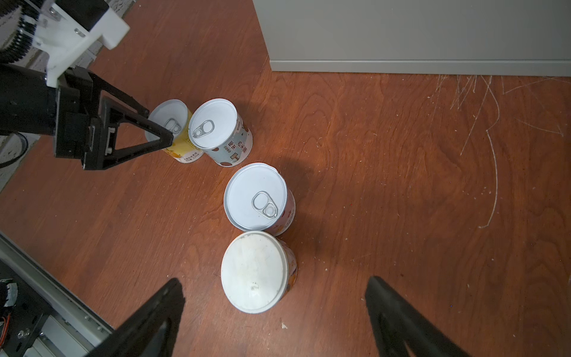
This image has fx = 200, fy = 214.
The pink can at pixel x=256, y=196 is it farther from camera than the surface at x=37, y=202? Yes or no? no
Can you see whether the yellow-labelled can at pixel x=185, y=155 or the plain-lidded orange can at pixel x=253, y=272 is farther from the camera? Farther: the yellow-labelled can
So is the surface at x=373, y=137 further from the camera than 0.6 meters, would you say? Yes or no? no
